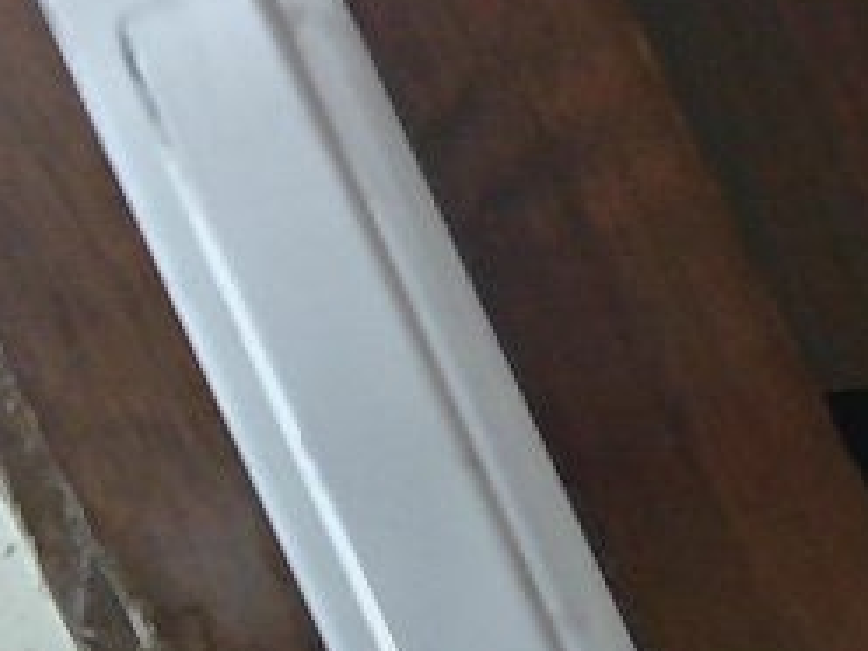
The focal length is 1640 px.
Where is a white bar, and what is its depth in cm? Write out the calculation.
Pixel: (257, 152)
Edge pixels: (316, 612), (565, 500)
Apparent span = sqrt((565 - 316)**2 + (612 - 500)**2) = 273 px
Actual span ~ 2.7 cm
Depth = focal length * actual span / apparent span = 1640 * 2.7 / 273 = 16.2 cm
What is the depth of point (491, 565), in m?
0.15
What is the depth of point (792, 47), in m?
0.20
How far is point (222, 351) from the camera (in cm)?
16.1
